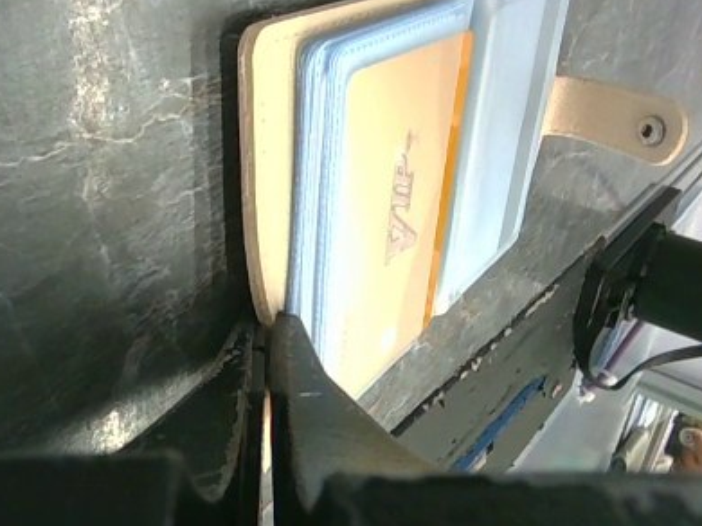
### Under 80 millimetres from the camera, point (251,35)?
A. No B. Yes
A

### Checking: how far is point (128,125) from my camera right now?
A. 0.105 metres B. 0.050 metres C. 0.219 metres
A

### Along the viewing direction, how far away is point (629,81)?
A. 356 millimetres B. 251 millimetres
A

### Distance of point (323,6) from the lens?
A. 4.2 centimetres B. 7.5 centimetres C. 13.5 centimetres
C

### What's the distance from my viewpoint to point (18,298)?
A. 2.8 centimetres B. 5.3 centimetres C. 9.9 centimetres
C

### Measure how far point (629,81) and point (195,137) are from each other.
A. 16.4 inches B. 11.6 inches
B

